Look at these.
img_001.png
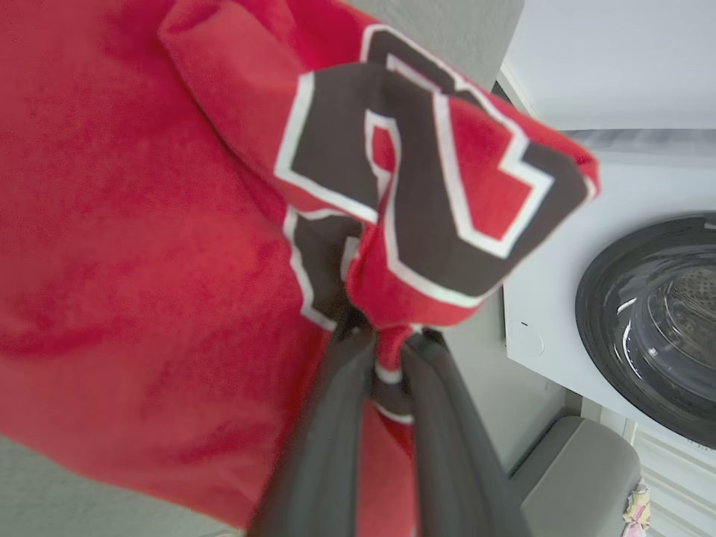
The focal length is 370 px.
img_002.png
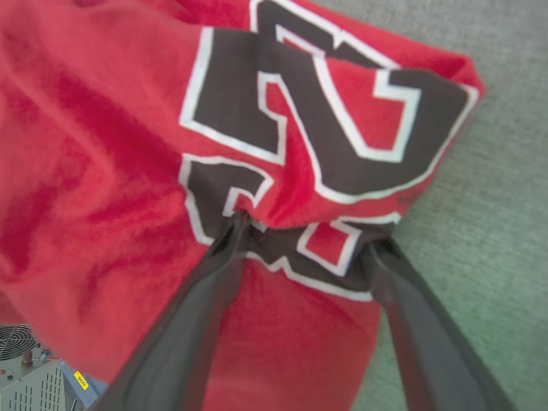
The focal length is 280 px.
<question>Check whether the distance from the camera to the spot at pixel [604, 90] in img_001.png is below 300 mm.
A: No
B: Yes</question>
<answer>A</answer>
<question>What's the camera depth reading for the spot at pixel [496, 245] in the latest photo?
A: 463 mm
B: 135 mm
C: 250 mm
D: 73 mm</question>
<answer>D</answer>
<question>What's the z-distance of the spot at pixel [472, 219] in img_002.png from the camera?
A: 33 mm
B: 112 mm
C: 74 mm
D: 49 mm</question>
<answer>C</answer>
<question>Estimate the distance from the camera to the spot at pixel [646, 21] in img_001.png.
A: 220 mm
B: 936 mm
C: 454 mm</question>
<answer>C</answer>
